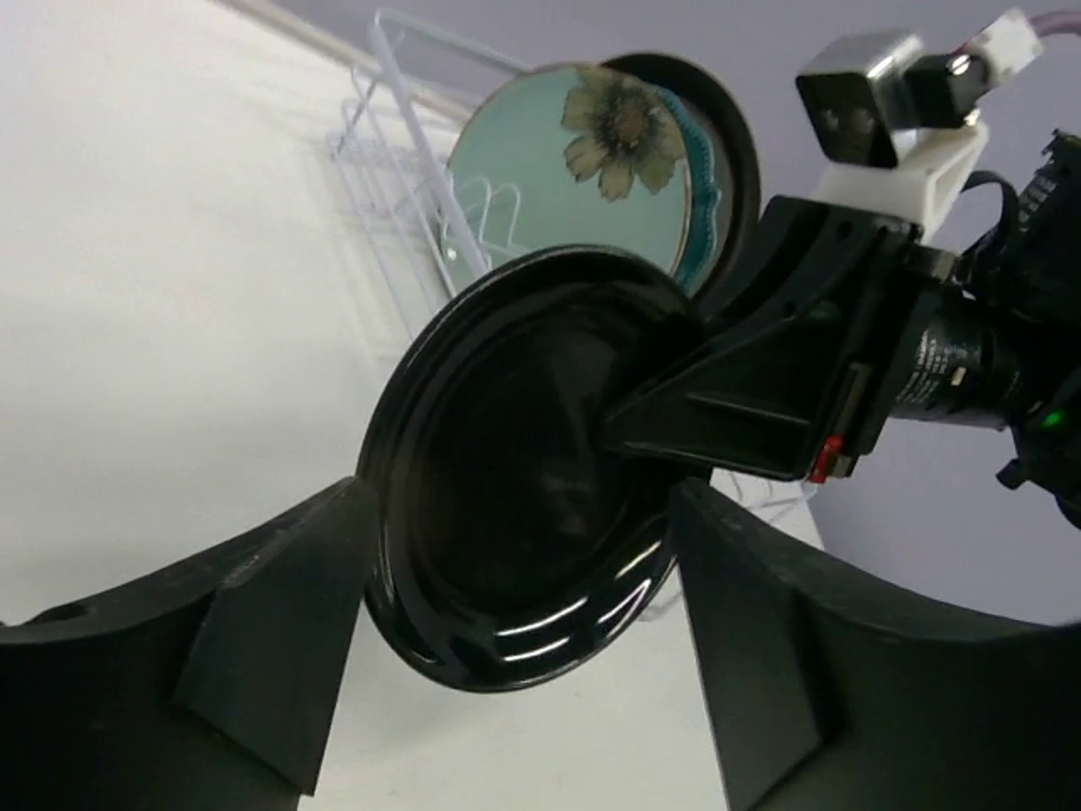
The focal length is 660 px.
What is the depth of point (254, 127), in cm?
44.9
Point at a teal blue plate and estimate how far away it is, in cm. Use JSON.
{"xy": [576, 156], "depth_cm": 46.0}
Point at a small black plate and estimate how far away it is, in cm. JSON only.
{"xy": [524, 548], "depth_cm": 23.3}
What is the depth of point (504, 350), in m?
0.202
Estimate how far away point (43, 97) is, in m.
0.354
